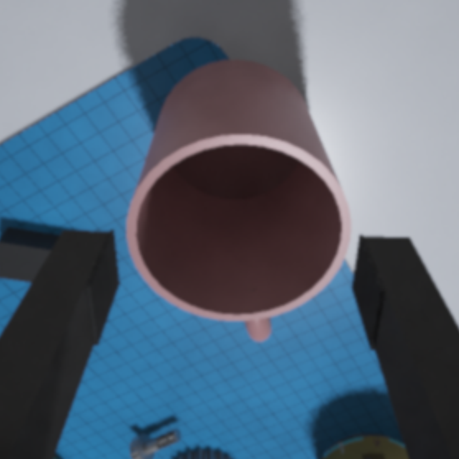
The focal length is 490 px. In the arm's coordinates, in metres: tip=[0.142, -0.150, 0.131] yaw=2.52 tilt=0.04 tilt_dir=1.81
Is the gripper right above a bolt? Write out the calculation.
Bolt: pixel (148, 445)
Going straight down, the gripper lands at: (231, 98)
Error right in the picture ≈ -0.051 m
Error up in the picture ≈ -0.237 m
Picture right, in the arm's axes = (cos(yaw), sin(yaw)) = (cos(2.52), sin(2.52)) = (-0.813, 0.582)
Picture up, in the arm's axes = (-sin(yaw), cos(yaw)) = (-0.582, -0.813)
Move = error right × picture right + error up × picture up = -0.051 × (-0.813, 0.582) + (-0.237) × (-0.582, -0.813) = (0.179, 0.163) m
New position = tip + move = (0.142, -0.150) + (0.179, 0.163) = (0.321, 0.013) m
Distance to move = √(0.179² + 0.163²) = 0.242 m
Lined up (within 0.02 m)? 0.242 ≥ 0.02, so no
